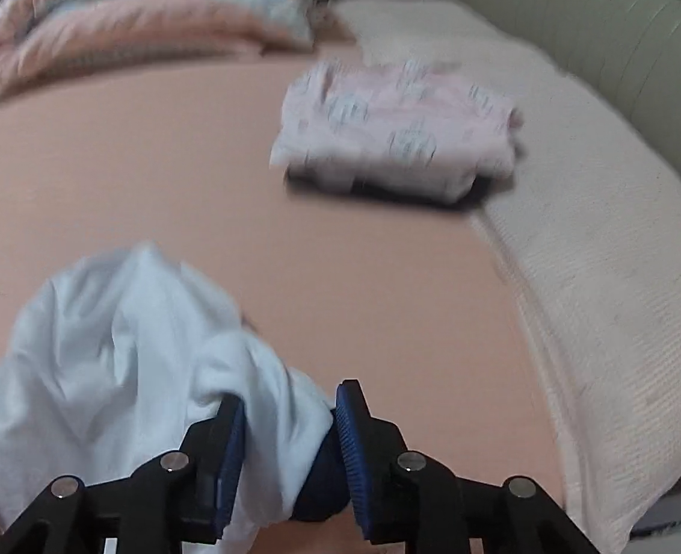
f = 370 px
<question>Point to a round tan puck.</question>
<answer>No round tan puck in this image</answer>
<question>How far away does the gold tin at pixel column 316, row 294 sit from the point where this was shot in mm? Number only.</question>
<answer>No gold tin visible</answer>
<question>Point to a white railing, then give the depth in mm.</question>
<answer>Not visible</answer>
